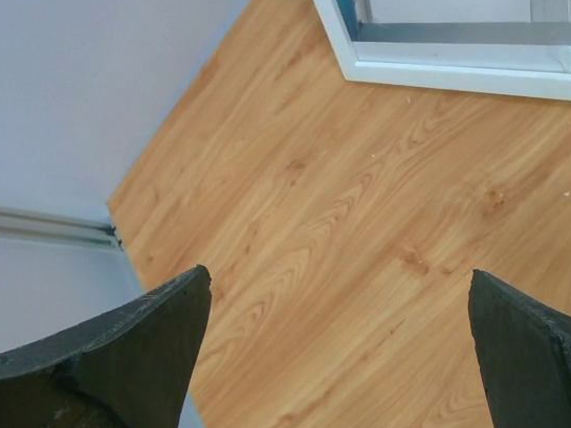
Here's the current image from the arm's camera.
**How much extra distance from the camera does the spot at pixel <227, 135> have compared with the spot at pixel <277, 365> (cm)?**
11.1 centimetres, approximately.

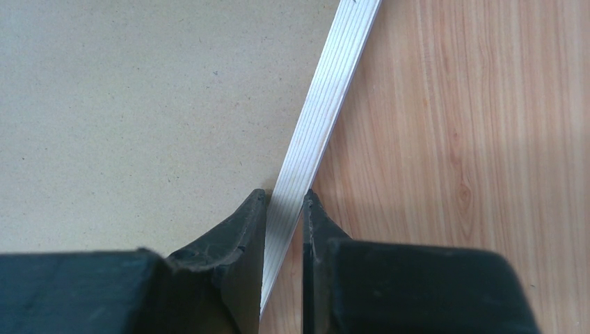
**How much extra distance from the camera does the spot at pixel <202, 212> have compared with the spot at pixel <502, 217> (cm)?**
2.5 centimetres, approximately.

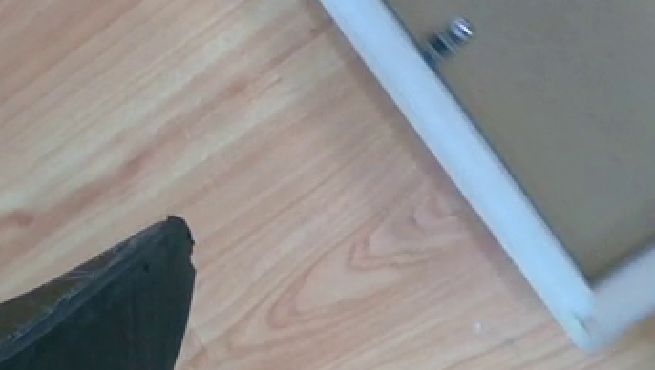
**How much extra distance from the camera does the spot at pixel <21, 128> have compared with the spot at pixel <508, 246> (cm)?**
4.9 centimetres, approximately.

